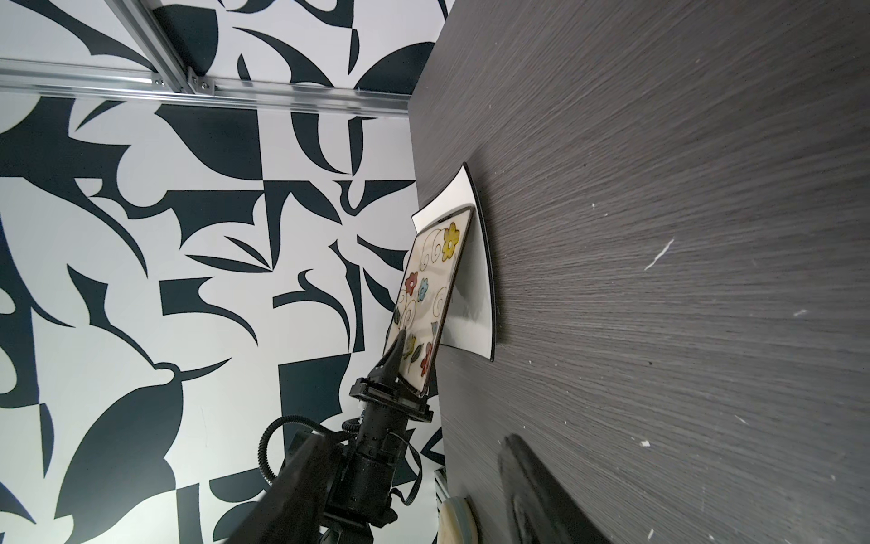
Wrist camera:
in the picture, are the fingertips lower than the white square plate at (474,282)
Yes
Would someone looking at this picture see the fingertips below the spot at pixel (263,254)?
Yes
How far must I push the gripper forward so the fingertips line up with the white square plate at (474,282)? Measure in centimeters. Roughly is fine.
27 centimetres
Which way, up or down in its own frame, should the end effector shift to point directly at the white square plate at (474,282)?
Down
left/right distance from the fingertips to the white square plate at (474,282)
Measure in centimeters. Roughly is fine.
Right by 8 centimetres
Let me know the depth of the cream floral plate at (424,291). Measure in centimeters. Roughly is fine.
42 centimetres
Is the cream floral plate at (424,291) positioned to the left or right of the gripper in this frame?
Right
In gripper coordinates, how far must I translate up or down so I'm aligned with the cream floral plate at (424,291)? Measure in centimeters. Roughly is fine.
Down by 12 centimetres
